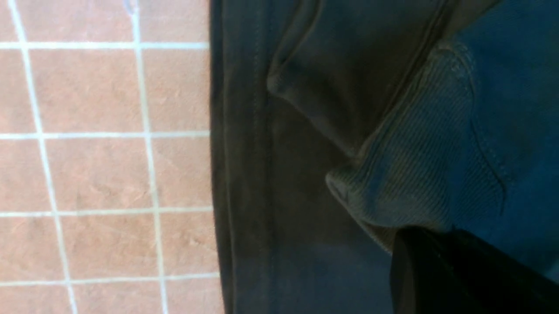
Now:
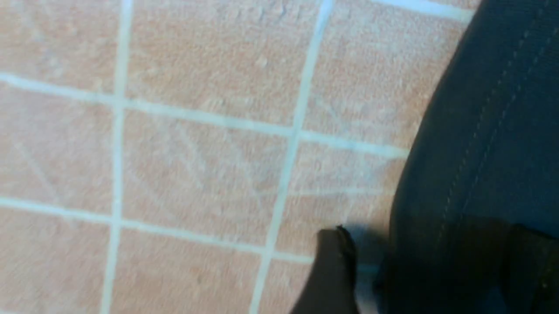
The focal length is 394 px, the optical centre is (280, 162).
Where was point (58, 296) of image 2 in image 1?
out of view
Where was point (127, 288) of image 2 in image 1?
out of view
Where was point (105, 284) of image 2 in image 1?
out of view
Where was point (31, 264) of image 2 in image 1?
out of view
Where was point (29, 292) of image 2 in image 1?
out of view
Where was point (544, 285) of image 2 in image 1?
on the gripper
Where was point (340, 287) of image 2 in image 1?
on the gripper
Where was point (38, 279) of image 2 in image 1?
out of view
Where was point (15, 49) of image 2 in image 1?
out of view
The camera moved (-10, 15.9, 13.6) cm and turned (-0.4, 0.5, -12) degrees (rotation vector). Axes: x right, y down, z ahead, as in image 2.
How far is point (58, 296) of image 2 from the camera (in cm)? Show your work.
In image 1: out of view, so can't triangulate
Estimated depth ≈ 12.9 cm
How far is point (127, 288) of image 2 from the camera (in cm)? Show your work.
In image 1: out of view, so can't triangulate
Estimated depth ≈ 12.9 cm
